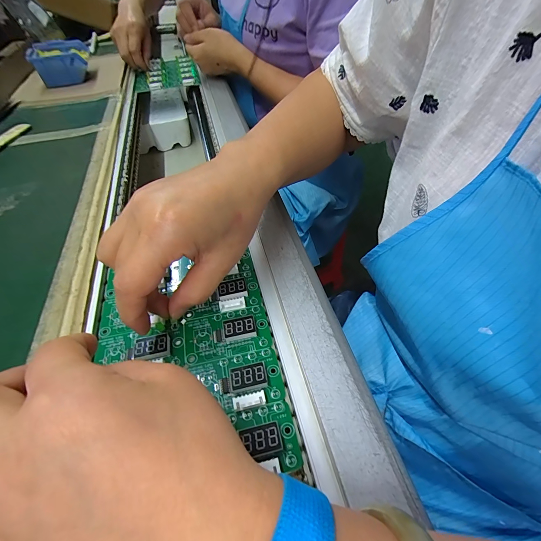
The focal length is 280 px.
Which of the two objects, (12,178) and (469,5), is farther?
(12,178)

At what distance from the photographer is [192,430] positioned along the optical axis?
10.2cm

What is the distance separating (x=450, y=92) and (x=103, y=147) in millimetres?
397

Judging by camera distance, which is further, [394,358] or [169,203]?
[394,358]

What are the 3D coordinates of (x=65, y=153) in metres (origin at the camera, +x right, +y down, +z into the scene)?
(-0.280, -0.160, 0.388)

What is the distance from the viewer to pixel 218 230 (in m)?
0.17

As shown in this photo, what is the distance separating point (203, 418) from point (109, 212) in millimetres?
270

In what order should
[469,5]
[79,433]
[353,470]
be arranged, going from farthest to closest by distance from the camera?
1. [469,5]
2. [353,470]
3. [79,433]

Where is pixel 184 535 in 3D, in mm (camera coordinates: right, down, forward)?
(-25, 78, 84)

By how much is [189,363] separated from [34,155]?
1.305 ft

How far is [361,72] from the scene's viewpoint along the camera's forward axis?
9.30 inches

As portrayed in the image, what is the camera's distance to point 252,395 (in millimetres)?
177

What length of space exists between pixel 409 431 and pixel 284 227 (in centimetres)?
23.1

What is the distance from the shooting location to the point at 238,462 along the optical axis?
103 mm

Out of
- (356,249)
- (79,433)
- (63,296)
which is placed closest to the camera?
(79,433)

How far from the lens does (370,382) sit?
1.003 feet

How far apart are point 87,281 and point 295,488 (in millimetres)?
219

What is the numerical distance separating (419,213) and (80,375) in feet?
0.74

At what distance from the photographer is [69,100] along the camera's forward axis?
52.0 cm

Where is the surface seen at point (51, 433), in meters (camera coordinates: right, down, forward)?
(-0.068, 0.050, 0.087)

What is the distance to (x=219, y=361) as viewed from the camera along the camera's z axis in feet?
0.65

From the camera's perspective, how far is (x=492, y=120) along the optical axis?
0.17m
